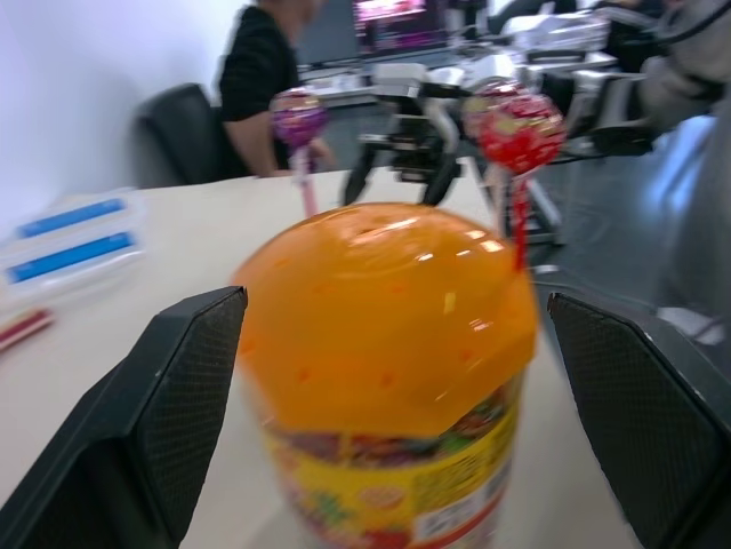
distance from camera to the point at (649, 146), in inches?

~17.8 in.

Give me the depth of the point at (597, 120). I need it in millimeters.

~450 mm.

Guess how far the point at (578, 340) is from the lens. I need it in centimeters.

~8.9 cm.

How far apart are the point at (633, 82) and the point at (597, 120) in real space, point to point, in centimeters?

~4.4 cm.

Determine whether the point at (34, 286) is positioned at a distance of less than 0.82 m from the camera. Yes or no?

Yes.

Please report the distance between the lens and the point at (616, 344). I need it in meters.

~0.075 m.

